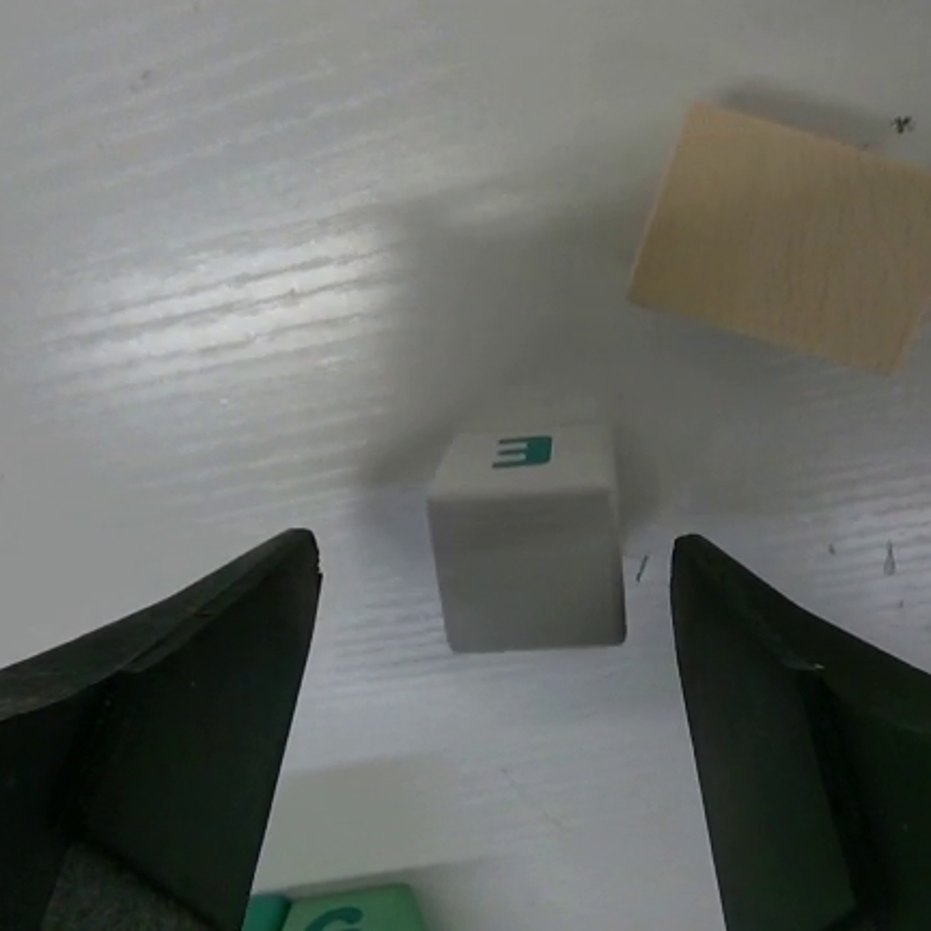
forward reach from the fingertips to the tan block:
2.0 centimetres
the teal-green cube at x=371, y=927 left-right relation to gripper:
left
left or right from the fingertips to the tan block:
right
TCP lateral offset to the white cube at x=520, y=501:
0.5 centimetres to the right
